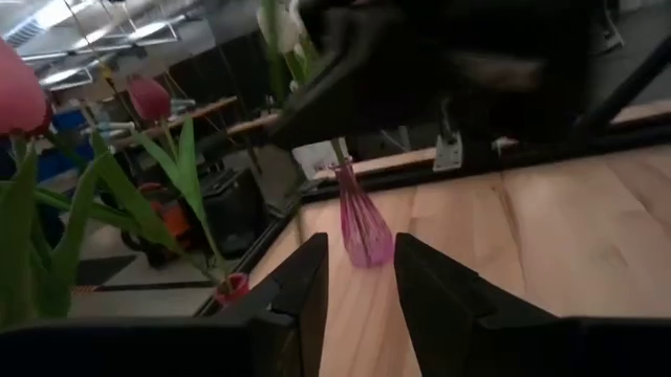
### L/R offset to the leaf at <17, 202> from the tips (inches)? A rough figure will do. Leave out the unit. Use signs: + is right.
-6

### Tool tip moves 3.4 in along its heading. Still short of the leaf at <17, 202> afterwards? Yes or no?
No

